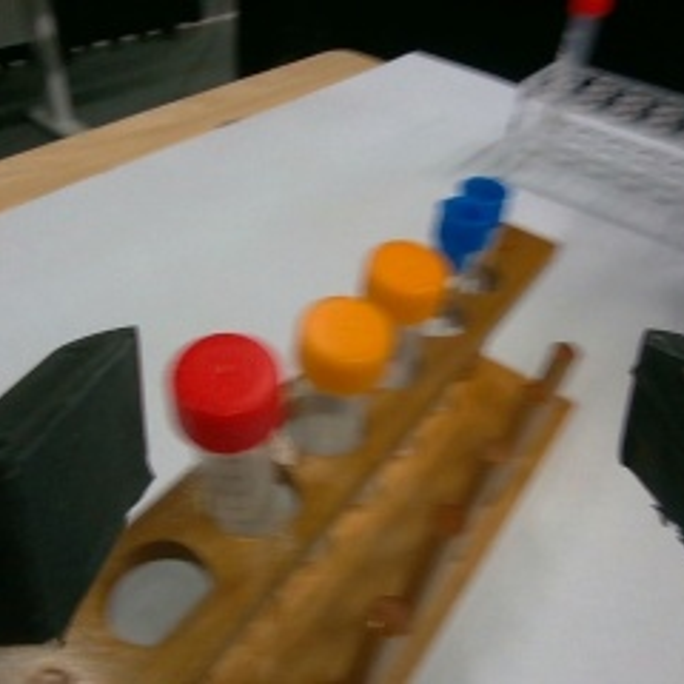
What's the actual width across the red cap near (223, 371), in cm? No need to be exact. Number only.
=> 2
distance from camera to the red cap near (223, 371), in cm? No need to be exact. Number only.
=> 12
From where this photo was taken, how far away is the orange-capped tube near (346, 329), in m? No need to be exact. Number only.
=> 0.13
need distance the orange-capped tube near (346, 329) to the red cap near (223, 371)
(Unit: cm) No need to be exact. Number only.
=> 3
